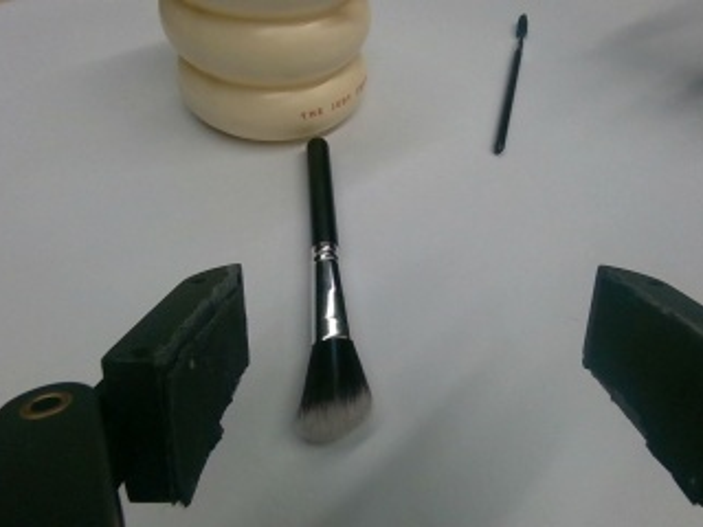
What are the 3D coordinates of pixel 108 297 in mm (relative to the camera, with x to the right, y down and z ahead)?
(-95, 13, 192)

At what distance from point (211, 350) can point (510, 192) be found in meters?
0.20

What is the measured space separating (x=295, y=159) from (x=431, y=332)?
0.12m

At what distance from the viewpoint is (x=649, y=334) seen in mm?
77

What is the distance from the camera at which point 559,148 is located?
0.27 m

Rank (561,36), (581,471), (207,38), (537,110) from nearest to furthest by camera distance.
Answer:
(581,471), (207,38), (537,110), (561,36)

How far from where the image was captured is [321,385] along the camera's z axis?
0.544 ft

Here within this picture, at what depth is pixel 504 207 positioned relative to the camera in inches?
9.35

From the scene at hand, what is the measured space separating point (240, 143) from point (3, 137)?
0.12m

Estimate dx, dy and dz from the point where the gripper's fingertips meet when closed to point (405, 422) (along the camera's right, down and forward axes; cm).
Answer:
(0.4, 4.9, 5.5)

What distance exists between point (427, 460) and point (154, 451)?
114mm

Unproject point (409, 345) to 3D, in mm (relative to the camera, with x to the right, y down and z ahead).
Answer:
(23, 32, 187)

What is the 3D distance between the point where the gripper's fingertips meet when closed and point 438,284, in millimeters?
96

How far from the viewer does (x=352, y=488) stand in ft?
0.50

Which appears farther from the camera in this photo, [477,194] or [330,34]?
[477,194]

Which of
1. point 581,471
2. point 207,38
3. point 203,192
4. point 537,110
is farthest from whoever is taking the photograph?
point 537,110

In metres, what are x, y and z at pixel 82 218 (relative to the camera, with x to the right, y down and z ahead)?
(-0.119, -0.020, 0.217)

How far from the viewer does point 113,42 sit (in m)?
0.31

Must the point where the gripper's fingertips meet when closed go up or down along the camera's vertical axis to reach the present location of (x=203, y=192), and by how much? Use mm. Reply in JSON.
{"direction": "up", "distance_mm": 41}

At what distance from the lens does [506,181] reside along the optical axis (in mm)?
250

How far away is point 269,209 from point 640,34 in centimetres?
34.3

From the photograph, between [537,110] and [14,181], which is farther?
[537,110]

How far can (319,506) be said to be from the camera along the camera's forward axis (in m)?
0.15

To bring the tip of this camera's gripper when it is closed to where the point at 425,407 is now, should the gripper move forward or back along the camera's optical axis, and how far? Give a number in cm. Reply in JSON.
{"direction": "forward", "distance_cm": 5.9}

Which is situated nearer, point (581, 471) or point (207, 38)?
point (581, 471)

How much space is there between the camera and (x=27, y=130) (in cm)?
25.3

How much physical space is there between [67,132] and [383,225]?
0.17 metres
